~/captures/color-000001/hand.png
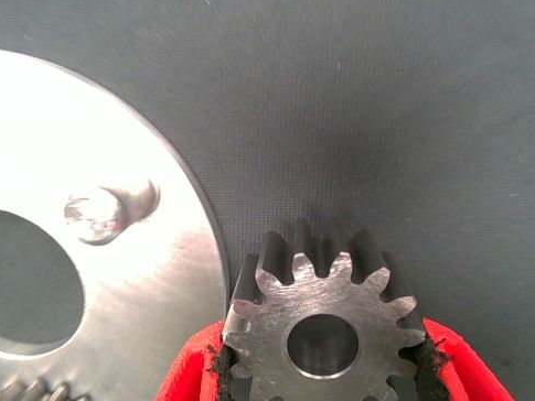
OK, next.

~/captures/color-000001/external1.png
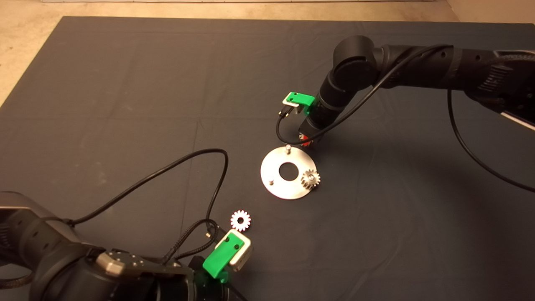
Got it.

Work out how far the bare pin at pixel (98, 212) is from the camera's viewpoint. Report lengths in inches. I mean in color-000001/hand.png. 3.8 inches.
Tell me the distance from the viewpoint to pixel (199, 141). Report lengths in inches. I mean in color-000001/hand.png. 4.9 inches.
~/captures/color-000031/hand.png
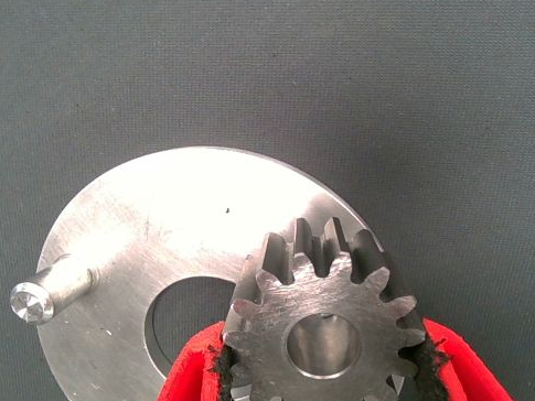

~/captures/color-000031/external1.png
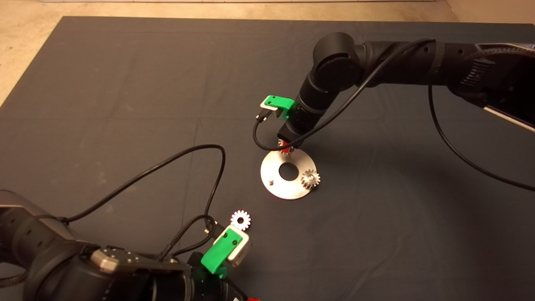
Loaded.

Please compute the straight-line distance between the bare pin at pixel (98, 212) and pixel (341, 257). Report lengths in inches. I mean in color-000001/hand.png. 2.2 inches.
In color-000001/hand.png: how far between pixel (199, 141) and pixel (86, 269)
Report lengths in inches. 2.0 inches.
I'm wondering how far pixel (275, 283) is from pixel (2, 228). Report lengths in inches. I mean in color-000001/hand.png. 3.8 inches.
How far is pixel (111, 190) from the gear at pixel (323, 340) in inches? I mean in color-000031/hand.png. 3.4 inches.
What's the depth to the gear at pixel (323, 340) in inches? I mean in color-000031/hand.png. 3.5 inches.
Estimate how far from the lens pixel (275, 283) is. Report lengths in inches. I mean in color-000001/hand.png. 3.1 inches.
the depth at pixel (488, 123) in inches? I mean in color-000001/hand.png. 4.6 inches.
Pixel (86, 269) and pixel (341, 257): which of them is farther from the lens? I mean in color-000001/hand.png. Pixel (86, 269).
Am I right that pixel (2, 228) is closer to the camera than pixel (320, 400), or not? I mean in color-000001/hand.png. Nope.
